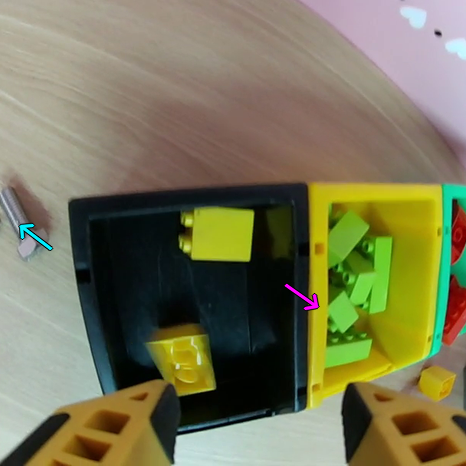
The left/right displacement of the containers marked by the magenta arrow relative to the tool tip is 3.1 centimeters right.
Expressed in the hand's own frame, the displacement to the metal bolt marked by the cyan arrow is 15.4 centimeters left, 1.6 centimeters up and 9.3 centimeters forward.
